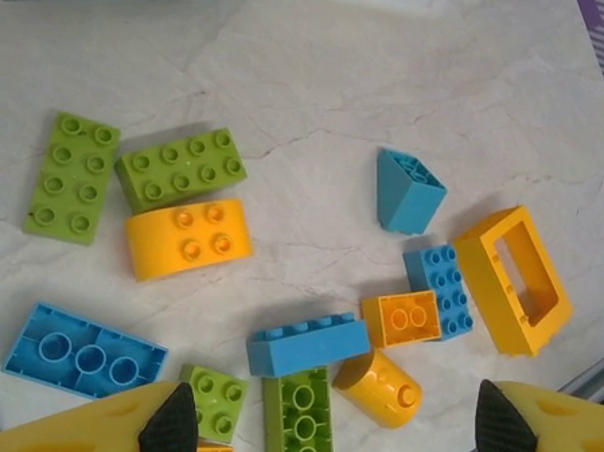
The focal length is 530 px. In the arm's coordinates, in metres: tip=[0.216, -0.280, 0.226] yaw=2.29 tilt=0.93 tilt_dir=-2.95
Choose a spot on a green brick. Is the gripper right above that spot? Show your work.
Green brick: pixel (302, 428)
Going straight down, the gripper lands at: (99, 391)
Offset right in the picture ≈ 0.106 m
Offset up in the picture ≈ -0.020 m
Picture right, in the arm's axes = (cos(yaw), sin(yaw)) = (cos(2.29), sin(2.29)) = (-0.659, 0.752)
Picture up, in the arm's axes = (-sin(yaw), cos(yaw)) = (-0.752, -0.659)
Move = offset right * picture right + offset up * picture up = 0.106 * (-0.659, 0.752) + (-0.020) * (-0.752, -0.659) = (-0.055, 0.093) m
Target = tip + move = (0.216, -0.280) + (-0.055, 0.093) = (0.161, -0.187) m
Length of the move = sqrt((-0.055)^2 + 0.093^2) = 0.108 m
Lined up (within 0.02 m)? 0.108 >= 0.02, so no
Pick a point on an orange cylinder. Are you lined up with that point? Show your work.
Orange cylinder: pixel (384, 388)
Going straight down, the gripper lands at: (99, 391)
Offset right in the picture ≈ 0.152 m
Offset up in the picture ≈ 0.001 m
Picture right, in the arm's axes = (cos(yaw), sin(yaw)) = (cos(2.29), sin(2.29)) = (-0.659, 0.752)
Picture up, in the arm's axes = (-sin(yaw), cos(yaw)) = (-0.752, -0.659)
Move = offset right * picture right + offset up * picture up = 0.152 * (-0.659, 0.752) + 0.001 * (-0.752, -0.659) = (-0.101, 0.114) m
Target = tip + move = (0.216, -0.280) + (-0.101, 0.114) = (0.115, -0.166) m
Length of the move = sqrt((-0.101)^2 + 0.114^2) = 0.152 m
Lined up (within 0.02 m)? 0.152 >= 0.02, so no
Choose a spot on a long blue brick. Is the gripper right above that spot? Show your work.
Long blue brick: pixel (310, 345)
Going straight down, the gripper lands at: (99, 391)
Offset right in the picture ≈ 0.099 m
Offset up in the picture ≈ 0.024 m
Picture right, in the arm's axes = (cos(yaw), sin(yaw)) = (cos(2.29), sin(2.29)) = (-0.659, 0.752)
Picture up, in the arm's axes = (-sin(yaw), cos(yaw)) = (-0.752, -0.659)
Move = offset right * picture right + offset up * picture up = 0.099 * (-0.659, 0.752) + 0.024 * (-0.752, -0.659) = (-0.083, 0.059) m
Target = tip + move = (0.216, -0.280) + (-0.083, 0.059) = (0.133, -0.221) m
Length of the move = sqrt((-0.083)^2 + 0.059^2) = 0.102 m
Lined up (within 0.02 m)? 0.102 >= 0.02, so no
